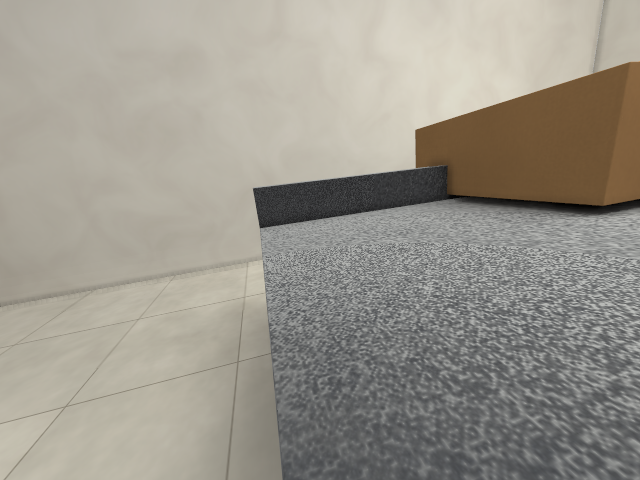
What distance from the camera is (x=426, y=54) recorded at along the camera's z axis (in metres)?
1.865

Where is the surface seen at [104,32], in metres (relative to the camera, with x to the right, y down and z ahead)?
(-1.212, -1.167, 1.396)

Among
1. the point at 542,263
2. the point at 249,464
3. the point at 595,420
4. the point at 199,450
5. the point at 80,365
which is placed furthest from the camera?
the point at 80,365

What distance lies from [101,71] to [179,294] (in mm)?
1363

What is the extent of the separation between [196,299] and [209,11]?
1.703m

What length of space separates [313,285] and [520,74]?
2842mm

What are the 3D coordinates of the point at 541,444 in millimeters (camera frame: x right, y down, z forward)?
(119, 110, 134)

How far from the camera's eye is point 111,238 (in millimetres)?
1633

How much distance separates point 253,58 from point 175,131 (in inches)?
27.05

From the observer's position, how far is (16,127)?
1.396 m

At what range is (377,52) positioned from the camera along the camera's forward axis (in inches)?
69.93

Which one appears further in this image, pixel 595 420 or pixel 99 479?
pixel 99 479

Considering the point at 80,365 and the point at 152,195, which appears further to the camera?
the point at 152,195

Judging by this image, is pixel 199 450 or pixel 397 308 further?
pixel 199 450

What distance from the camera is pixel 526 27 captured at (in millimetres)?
2013

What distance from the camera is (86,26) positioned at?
4.502 ft

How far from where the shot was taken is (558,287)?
0.280m

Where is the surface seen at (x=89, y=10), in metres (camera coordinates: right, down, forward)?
(-1.264, -1.258, 1.361)

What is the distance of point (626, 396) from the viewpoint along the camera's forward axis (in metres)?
0.153

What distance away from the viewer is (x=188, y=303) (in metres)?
1.326

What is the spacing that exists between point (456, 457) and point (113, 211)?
2055 mm

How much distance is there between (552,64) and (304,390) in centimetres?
326.2

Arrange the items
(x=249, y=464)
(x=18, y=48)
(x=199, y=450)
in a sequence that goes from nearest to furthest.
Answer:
(x=249, y=464) < (x=199, y=450) < (x=18, y=48)
